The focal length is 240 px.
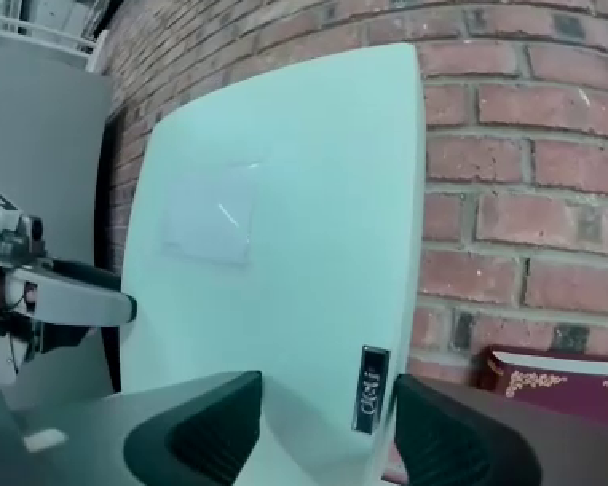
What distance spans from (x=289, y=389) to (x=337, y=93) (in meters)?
0.134

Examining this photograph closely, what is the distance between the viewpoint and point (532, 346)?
0.159 metres

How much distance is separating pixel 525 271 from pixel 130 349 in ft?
1.104

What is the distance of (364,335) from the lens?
0.269 ft

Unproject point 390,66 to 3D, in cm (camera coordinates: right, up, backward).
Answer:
(3.8, 8.3, -9.4)

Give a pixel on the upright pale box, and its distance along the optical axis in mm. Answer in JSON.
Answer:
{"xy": [283, 236], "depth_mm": 103}

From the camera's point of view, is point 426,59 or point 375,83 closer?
point 375,83

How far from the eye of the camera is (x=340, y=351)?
85 mm

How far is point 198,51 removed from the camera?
43.1 cm

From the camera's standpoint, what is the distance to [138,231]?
0.505ft

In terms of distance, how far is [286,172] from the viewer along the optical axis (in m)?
0.106

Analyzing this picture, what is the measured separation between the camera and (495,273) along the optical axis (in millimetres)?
183

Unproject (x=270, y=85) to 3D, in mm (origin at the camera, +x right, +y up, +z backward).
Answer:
(-19, 85, -118)

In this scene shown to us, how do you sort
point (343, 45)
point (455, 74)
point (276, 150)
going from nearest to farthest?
point (276, 150), point (455, 74), point (343, 45)

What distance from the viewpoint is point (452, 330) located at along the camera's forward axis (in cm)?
20.3

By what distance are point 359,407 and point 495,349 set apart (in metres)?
0.196

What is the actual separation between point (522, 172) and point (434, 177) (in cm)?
8.6

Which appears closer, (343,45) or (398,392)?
(398,392)
